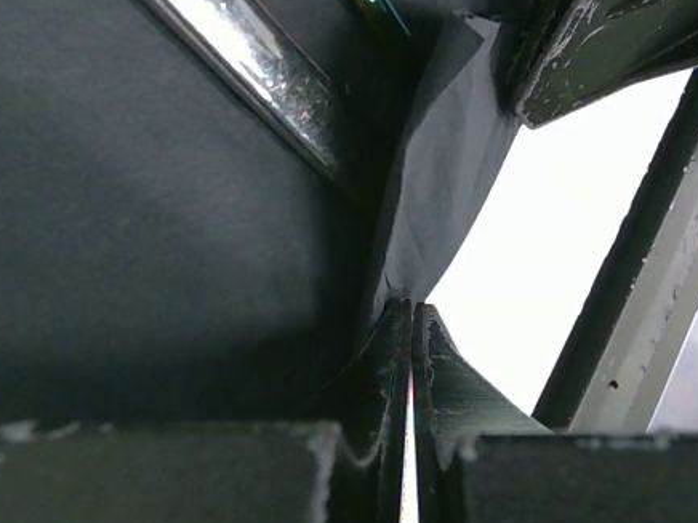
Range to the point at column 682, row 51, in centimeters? 14.0 cm
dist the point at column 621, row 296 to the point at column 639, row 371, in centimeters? 6.6 cm
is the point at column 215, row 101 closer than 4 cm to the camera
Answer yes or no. no
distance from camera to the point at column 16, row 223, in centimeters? 8.9 cm
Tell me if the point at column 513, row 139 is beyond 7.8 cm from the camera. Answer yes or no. yes
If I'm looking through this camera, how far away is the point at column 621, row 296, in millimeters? 274 mm
